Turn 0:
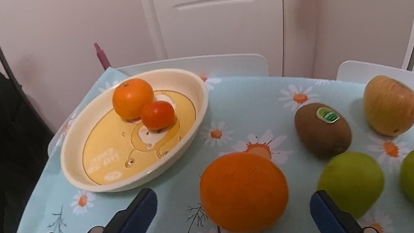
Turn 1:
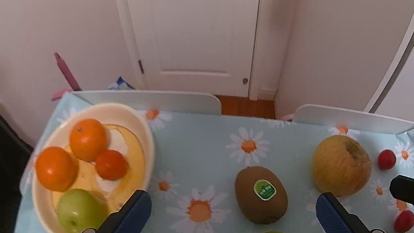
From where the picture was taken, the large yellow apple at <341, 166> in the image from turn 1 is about 17.1 cm away.
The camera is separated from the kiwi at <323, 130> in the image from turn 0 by 15.4 cm.
